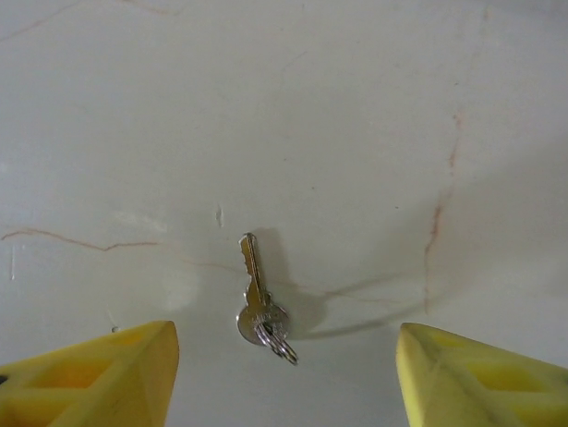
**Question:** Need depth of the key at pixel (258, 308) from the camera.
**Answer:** approximately 4.2 in

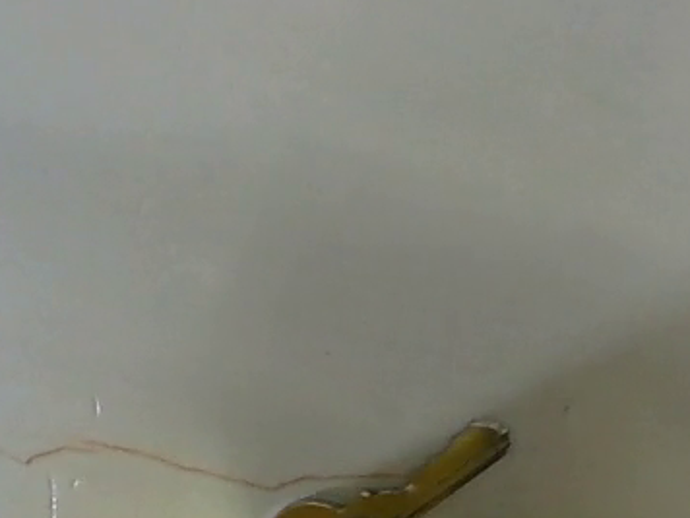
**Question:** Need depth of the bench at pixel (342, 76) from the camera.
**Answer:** approximately 2.9 in

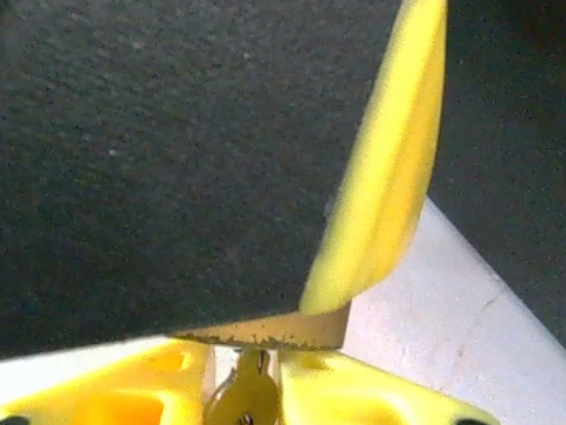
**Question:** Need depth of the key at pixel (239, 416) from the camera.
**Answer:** approximately 3.1 in

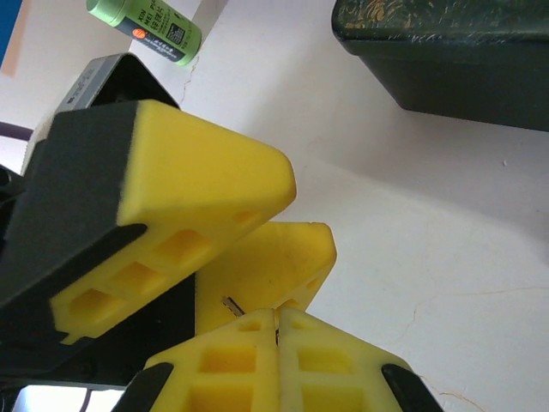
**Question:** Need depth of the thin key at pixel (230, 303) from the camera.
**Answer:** approximately 4.7 in

